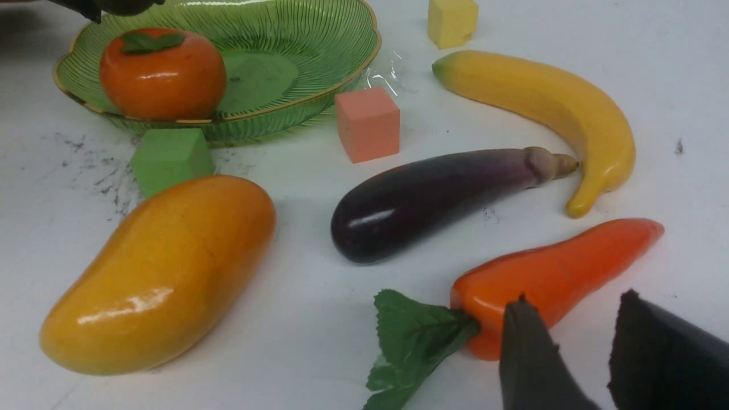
**Question:** Asked which side of the pink cube at pixel column 368, row 111 the banana is on, which answer would be the truth, left or right?
**Answer:** right

**Question:** Were the pink cube at pixel column 368, row 111 swapped with the banana, would the pink cube at pixel column 368, row 111 move toward the right side of the frame?
**Answer:** yes

